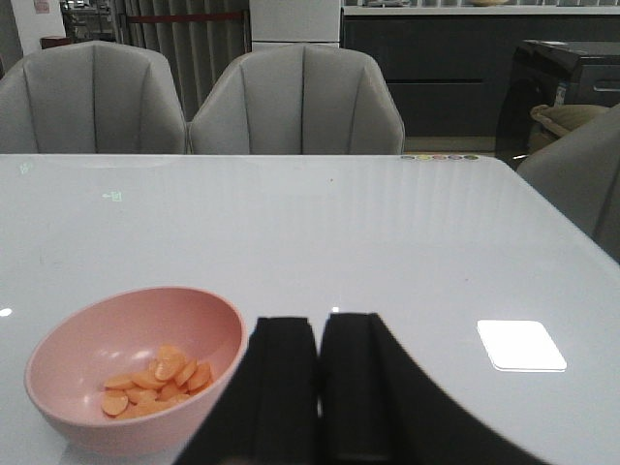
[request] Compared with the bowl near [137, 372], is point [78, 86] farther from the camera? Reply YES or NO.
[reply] YES
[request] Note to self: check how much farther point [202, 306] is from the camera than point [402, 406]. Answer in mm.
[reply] 292
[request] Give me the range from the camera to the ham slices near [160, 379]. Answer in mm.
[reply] 338
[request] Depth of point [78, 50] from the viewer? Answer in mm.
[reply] 1144
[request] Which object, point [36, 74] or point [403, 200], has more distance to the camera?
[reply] point [36, 74]
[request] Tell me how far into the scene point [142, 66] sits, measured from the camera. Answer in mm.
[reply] 1121
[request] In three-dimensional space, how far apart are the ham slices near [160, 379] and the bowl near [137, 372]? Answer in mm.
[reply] 23
